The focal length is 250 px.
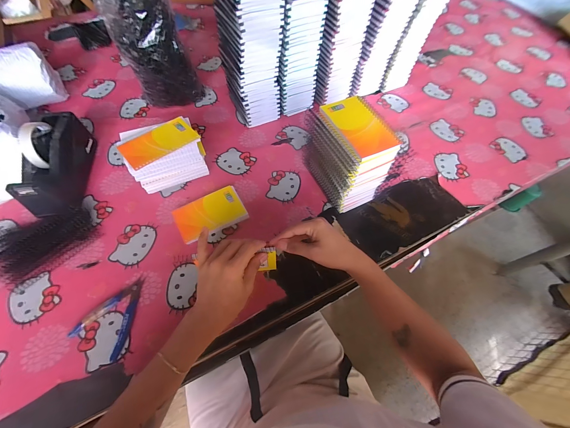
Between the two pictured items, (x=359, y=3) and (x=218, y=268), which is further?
(x=359, y=3)

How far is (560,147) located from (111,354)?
109.5 cm

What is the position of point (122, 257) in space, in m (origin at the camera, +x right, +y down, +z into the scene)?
(-0.302, 0.081, 0.468)

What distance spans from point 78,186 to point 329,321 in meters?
1.163

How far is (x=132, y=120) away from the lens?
65.2 cm

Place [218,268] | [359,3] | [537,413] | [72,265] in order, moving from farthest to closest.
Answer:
[537,413] → [359,3] → [72,265] → [218,268]

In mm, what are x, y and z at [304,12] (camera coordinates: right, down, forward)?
(39, -390, 486)

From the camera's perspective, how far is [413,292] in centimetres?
139.3

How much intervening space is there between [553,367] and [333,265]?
131.8cm

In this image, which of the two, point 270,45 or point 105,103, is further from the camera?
point 105,103

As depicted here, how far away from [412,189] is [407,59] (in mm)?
377

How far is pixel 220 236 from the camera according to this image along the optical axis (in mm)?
495

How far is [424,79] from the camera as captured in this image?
0.788m

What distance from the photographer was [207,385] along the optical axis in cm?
53.0

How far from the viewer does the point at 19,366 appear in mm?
376

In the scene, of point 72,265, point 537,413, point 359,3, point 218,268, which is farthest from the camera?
point 537,413

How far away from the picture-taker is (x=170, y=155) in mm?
466

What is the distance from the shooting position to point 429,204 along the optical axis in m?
0.555

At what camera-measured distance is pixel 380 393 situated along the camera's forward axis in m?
1.111

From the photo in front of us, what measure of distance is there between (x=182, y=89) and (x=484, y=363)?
5.847ft

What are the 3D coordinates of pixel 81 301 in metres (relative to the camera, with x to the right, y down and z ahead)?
(-0.348, 0.149, 0.429)

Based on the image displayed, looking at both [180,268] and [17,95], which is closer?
[180,268]

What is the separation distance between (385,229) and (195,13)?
1088 mm
